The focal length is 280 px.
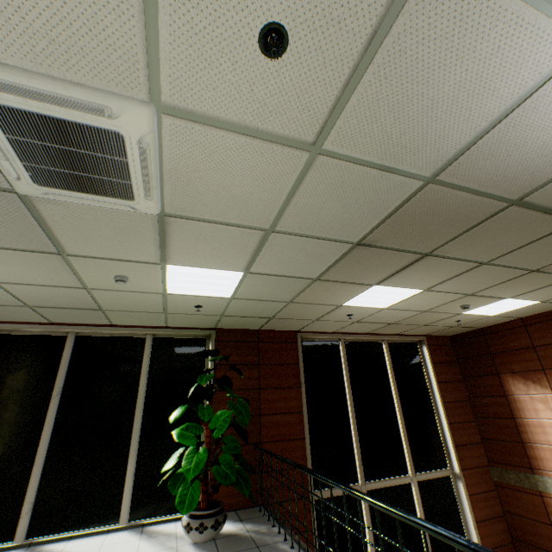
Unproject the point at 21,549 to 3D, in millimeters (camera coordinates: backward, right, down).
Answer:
(-3924, -3623, 3893)

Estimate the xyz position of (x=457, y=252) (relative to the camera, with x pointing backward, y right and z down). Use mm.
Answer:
(-3346, 2201, -288)

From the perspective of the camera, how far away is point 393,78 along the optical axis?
1.47 meters

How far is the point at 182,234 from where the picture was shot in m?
2.71

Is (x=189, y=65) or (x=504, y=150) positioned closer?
(x=189, y=65)

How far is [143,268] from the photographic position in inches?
132

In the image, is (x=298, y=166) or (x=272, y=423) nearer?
(x=298, y=166)

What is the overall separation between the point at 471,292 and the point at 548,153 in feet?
10.9

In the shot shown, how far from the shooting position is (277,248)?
3.06 metres

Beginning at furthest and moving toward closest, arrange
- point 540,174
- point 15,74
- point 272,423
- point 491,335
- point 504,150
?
point 491,335 → point 272,423 → point 540,174 → point 504,150 → point 15,74

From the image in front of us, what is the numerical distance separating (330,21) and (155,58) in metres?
0.84

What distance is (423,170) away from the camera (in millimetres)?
2086

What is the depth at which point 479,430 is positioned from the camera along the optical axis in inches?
287

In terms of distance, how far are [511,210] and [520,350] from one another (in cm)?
591

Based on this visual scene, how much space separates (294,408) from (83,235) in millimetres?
5210

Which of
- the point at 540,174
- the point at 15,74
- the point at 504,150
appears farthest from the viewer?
the point at 540,174

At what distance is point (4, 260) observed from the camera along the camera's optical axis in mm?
3000

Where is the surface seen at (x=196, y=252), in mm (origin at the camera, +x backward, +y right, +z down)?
(-3045, -880, -262)

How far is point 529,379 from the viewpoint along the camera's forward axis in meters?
6.39

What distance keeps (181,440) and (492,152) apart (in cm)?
476

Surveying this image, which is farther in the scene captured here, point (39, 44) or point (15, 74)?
point (15, 74)

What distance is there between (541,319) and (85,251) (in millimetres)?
8810

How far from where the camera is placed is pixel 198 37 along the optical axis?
1.26m
